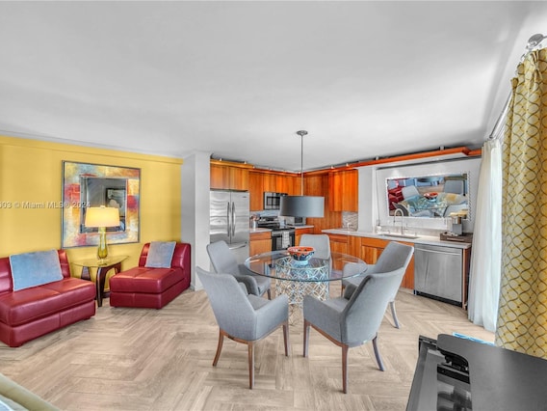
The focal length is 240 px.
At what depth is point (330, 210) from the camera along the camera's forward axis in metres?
6.07

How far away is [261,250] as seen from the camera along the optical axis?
5.39m

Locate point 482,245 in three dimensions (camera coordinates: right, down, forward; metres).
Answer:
(2.60, 0.49, 2.97)

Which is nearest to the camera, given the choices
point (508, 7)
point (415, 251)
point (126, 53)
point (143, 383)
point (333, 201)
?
point (508, 7)

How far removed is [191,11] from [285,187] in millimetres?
5325

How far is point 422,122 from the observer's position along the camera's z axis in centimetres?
275

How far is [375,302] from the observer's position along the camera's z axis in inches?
77.5

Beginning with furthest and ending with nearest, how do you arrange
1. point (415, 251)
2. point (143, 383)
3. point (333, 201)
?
point (333, 201) → point (415, 251) → point (143, 383)

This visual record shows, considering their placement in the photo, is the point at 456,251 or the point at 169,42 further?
the point at 456,251

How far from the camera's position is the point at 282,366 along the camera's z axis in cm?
226

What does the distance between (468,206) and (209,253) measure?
4.09m

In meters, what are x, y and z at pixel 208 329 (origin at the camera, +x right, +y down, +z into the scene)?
(-0.78, 1.50, 2.93)

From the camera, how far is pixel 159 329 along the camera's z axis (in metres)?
2.94

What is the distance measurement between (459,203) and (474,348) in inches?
151

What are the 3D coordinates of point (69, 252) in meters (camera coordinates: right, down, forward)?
(-3.10, 0.71, 3.71)

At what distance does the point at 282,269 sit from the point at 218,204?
215cm

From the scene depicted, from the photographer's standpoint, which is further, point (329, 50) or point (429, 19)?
point (329, 50)

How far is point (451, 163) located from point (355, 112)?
2687 millimetres

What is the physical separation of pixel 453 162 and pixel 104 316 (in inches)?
227

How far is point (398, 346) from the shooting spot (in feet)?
8.36

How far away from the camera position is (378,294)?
196cm

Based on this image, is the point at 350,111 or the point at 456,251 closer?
the point at 350,111

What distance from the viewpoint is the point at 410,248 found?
2.71 meters
